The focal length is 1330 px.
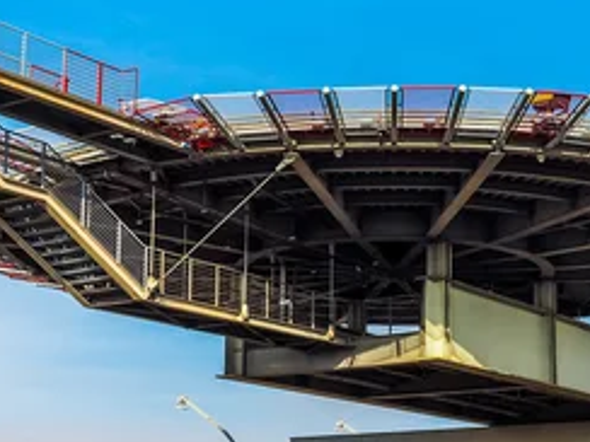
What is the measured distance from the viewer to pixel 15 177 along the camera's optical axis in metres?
39.7

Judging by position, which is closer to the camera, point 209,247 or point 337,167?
point 337,167

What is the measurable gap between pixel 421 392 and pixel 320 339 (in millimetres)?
10675

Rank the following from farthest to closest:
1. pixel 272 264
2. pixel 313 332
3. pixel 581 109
pixel 272 264
pixel 313 332
pixel 581 109

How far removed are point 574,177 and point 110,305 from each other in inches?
625

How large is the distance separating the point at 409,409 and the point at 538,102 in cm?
3100

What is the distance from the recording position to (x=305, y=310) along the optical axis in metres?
50.6

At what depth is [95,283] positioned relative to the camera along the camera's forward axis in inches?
1658

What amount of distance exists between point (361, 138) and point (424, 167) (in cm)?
319

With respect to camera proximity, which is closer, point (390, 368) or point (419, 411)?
point (390, 368)

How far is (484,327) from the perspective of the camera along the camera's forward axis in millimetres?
50916

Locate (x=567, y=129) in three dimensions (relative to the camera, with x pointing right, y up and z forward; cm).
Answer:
(800, 270, 3888)

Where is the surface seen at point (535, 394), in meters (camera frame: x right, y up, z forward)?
(10.79, -7.80, 58.72)

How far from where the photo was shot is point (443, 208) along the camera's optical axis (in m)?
47.1

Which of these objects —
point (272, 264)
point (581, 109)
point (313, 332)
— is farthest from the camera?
point (272, 264)

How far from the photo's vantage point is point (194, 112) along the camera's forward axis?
39.6 metres

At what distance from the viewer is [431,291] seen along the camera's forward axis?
48540 mm

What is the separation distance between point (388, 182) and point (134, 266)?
31.7 feet

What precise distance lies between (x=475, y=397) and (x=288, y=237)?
46.5 ft

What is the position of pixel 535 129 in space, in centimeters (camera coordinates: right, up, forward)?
(716, 273, 3936)

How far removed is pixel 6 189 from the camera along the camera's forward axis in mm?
38013

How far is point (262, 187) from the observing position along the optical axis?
4310 cm
